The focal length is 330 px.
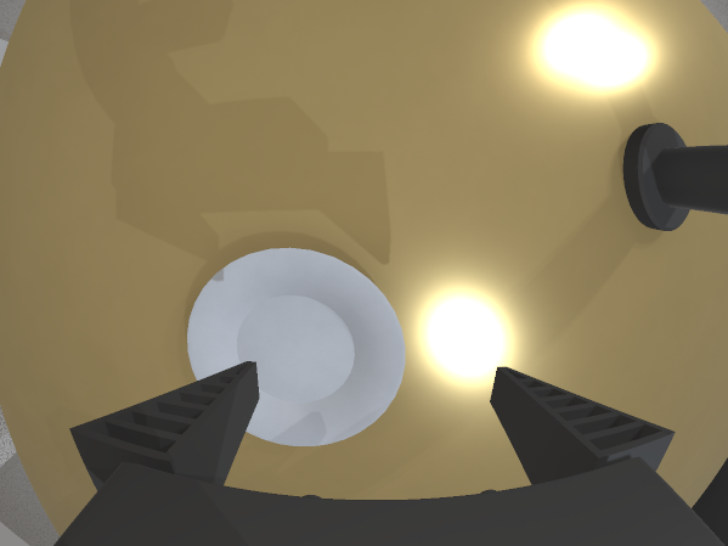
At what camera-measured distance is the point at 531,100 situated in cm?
18.8

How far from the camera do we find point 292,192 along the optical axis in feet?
0.640

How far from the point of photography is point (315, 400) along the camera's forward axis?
0.728 feet

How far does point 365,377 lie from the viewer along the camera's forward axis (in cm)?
21.4

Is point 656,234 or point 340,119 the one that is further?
point 656,234

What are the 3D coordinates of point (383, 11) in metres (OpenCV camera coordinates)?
(0.014, -0.170, 0.171)

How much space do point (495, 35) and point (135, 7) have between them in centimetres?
26.6

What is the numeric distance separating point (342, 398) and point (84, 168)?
0.257m

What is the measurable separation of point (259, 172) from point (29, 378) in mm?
340

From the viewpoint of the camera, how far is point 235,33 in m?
0.169

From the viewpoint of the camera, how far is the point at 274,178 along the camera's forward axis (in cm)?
19.2

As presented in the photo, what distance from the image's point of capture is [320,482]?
0.246 m

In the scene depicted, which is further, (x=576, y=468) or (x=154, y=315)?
(x=154, y=315)

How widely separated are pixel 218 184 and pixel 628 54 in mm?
345

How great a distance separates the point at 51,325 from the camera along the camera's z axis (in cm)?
20.4

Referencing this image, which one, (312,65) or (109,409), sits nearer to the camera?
(312,65)

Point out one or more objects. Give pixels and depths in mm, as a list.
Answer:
- plate (300, 343): 212 mm

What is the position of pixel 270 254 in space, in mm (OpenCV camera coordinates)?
(-53, -10, 186)
